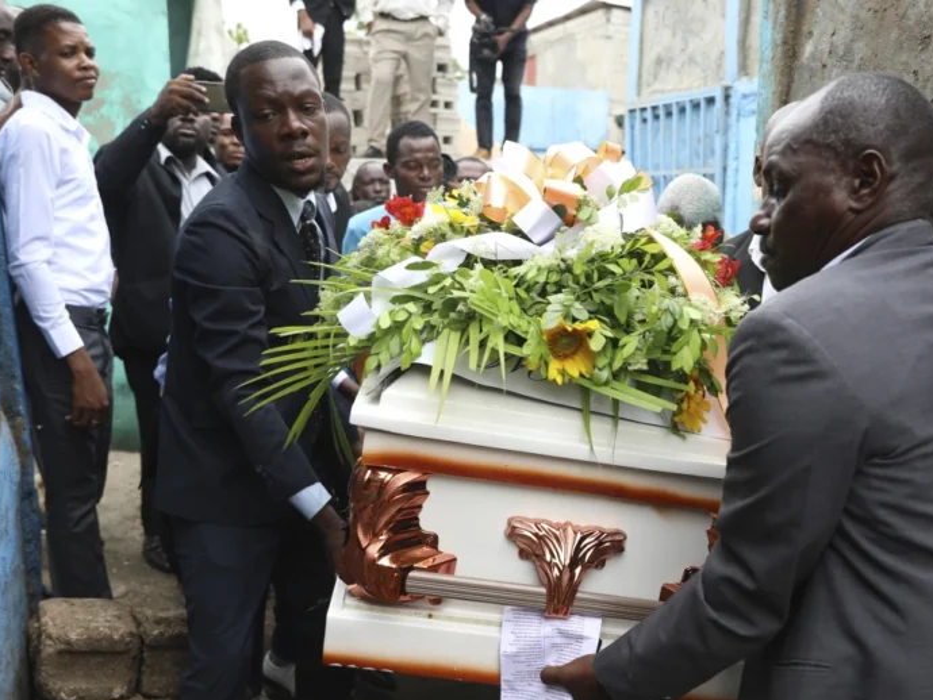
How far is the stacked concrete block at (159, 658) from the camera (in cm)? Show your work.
Endpoints: (162, 609), (164, 698)
Actual size: about 26.3 cm
Size in the image = sqrt((164 - 162)^2 + (698 - 609)^2) = 89 px
Focal length: about 1060 px
Distance from the camera = focal length * actual size / size in the image = 1060 * 26.3 / 89 = 313.2 cm
